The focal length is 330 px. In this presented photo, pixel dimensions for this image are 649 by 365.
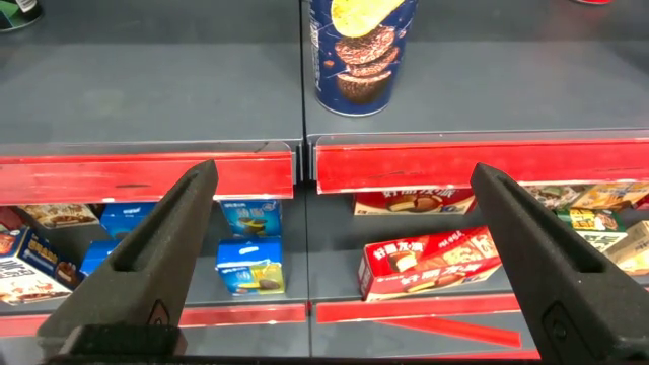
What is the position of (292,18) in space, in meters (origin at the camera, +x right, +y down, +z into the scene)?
(-0.034, -0.189, 0.383)

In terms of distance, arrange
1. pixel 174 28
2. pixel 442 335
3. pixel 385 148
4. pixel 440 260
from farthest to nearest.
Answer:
pixel 442 335 > pixel 440 260 > pixel 174 28 > pixel 385 148

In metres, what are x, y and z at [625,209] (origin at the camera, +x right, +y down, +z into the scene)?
(0.630, 0.058, 0.679)

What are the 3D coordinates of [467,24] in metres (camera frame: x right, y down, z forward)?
(0.166, -0.178, 0.372)

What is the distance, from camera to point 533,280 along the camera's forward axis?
0.087 metres

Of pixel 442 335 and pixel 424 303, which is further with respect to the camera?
pixel 442 335

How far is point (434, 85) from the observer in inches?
12.27

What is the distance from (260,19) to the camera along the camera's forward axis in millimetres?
378

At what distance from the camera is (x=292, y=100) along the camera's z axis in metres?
0.299

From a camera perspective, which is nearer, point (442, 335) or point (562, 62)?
point (562, 62)

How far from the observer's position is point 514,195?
105 millimetres

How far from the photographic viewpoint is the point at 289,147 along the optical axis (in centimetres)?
27.6

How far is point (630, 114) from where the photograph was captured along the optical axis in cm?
28.8

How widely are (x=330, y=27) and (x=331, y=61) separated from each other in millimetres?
27

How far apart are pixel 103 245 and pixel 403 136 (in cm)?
47.4

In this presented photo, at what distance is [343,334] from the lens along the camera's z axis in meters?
0.816

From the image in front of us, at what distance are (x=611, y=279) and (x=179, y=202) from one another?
11.1cm

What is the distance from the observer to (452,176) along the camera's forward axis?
0.283m

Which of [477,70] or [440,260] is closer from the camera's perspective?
[477,70]

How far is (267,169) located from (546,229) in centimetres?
21.4

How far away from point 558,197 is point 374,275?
39.8 cm

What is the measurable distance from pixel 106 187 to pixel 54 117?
0.250 ft

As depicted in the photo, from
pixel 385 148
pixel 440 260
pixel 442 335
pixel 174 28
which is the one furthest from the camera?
pixel 442 335
